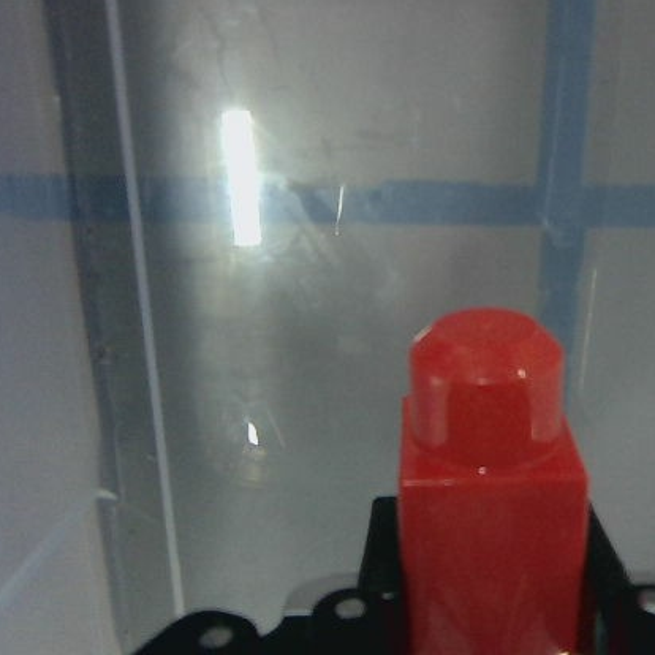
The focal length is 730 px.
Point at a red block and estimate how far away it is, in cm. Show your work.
Position in the image: (491, 477)
Edges: (399, 481), (587, 481)
Size in the image = 587 - 399 = 188 px
Actual size: about 3.0 cm
Depth = focal length * actual size / size in the image = 730 * 3.0 / 188 = 11.6 cm
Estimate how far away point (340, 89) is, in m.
0.15
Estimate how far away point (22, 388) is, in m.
0.16
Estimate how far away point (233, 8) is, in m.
0.15
